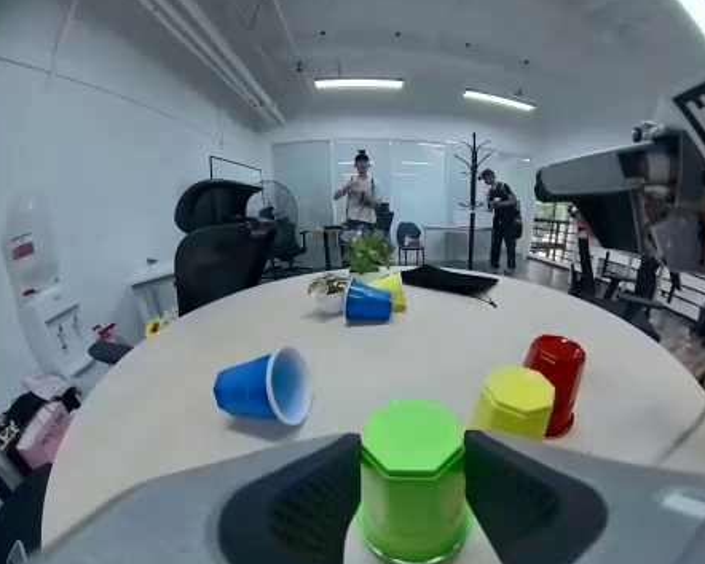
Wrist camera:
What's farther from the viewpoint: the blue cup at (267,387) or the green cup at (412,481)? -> the blue cup
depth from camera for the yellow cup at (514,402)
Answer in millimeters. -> about 106 millimeters
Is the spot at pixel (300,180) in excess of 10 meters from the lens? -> no
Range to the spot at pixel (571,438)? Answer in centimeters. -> about 12.6 centimeters
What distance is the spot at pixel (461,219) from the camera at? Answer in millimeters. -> about 3682 millimeters
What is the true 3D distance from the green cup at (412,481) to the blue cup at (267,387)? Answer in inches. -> about 6.0 inches
